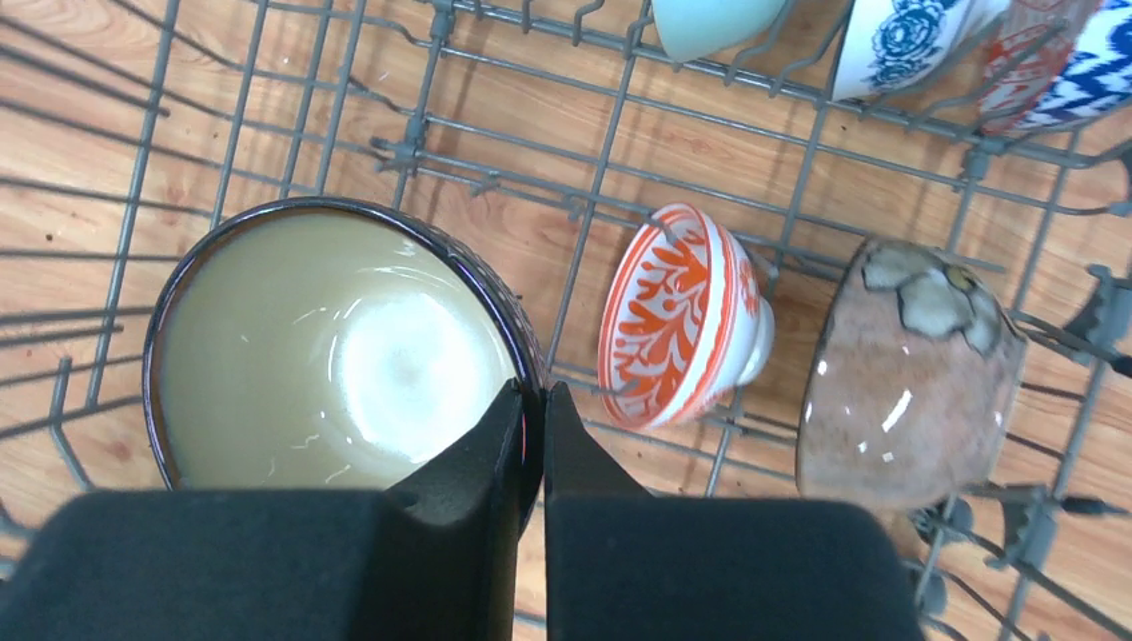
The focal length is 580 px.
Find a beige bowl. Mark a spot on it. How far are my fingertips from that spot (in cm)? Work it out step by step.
Where the fingertips would meet: at (537, 392), depth ≈ 14.9 cm
Beige bowl: at (921, 346), depth ≈ 21.4 cm
Ahead = object depth - fingertip depth = 21.4 - 14.9 = 6.5 cm
Right of the fingertips ≈ 14.1 cm
Down from the fingertips ≈ -0.9 cm
Distance = √(ahead² + right² + down²) = √(6.5² + 14.1² + (-0.9)²) = 15.6 cm
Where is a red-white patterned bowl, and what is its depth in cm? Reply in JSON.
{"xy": [721, 334], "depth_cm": 24.0}
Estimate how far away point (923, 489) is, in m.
0.23
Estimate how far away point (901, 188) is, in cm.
34.9
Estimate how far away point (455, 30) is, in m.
0.35
